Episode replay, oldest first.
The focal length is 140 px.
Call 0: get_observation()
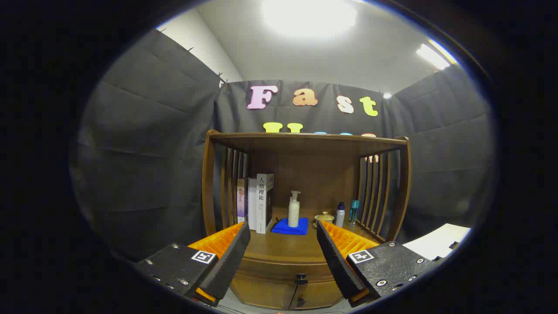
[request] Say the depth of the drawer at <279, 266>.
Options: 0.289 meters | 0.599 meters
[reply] 0.289 meters
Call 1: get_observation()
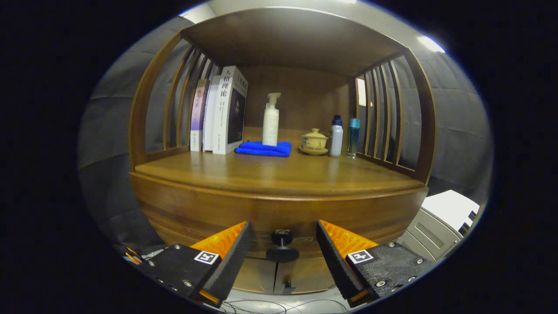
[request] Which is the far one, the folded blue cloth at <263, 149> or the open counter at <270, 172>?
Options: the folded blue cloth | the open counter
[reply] the folded blue cloth
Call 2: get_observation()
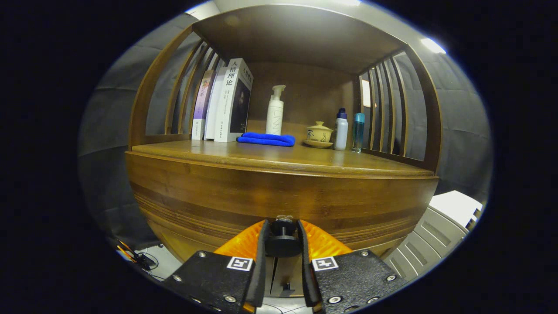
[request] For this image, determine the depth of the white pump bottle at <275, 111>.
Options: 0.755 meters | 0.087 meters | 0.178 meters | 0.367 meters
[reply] 0.367 meters
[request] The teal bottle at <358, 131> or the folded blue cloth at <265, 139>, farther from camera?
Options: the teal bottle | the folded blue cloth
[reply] the teal bottle
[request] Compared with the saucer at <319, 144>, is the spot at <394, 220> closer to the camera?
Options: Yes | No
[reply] Yes
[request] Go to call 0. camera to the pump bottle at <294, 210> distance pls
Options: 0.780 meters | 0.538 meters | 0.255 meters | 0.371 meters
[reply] 0.538 meters
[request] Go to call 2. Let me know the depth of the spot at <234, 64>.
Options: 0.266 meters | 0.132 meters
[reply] 0.266 meters
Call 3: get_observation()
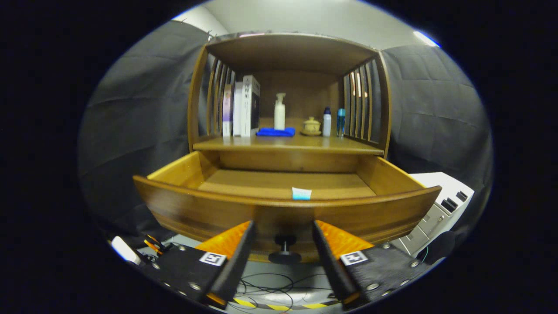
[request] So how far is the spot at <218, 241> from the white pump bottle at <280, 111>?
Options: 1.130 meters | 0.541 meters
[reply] 0.541 meters
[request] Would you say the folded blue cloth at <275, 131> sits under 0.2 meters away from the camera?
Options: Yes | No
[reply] No
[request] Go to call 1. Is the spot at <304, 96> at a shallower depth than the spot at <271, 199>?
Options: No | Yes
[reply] No
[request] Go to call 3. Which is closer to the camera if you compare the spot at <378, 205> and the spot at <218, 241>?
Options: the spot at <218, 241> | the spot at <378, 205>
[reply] the spot at <218, 241>
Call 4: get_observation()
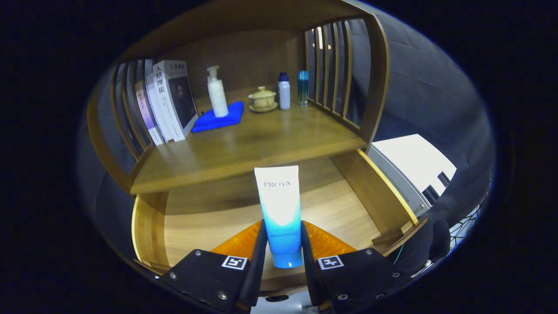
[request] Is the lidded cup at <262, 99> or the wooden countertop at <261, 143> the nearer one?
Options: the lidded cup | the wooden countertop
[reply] the wooden countertop
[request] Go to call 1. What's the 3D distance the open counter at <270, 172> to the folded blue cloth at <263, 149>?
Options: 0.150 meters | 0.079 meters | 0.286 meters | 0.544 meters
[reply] 0.150 meters
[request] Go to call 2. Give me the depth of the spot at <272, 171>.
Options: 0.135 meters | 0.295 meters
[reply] 0.135 meters
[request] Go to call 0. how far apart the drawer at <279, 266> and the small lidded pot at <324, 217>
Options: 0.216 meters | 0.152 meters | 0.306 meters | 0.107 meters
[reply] 0.306 meters
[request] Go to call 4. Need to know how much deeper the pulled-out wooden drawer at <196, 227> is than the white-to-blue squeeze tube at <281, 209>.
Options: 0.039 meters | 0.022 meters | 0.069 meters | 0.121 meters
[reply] 0.121 meters
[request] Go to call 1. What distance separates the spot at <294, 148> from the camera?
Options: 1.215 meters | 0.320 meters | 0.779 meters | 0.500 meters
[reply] 0.500 meters
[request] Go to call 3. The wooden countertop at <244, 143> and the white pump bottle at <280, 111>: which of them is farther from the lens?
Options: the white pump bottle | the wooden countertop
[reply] the white pump bottle
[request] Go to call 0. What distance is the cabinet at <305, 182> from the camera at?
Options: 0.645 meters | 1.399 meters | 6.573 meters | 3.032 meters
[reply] 0.645 meters
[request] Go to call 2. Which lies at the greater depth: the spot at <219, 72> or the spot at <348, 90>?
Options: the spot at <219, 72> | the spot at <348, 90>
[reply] the spot at <348, 90>
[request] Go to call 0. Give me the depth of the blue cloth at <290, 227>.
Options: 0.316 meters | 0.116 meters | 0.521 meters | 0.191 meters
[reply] 0.521 meters
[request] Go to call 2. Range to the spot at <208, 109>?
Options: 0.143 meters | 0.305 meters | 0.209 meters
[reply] 0.305 meters
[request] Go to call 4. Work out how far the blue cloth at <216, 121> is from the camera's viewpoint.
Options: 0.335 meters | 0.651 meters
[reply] 0.335 meters
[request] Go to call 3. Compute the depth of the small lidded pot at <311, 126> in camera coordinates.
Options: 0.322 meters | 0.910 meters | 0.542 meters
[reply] 0.542 meters
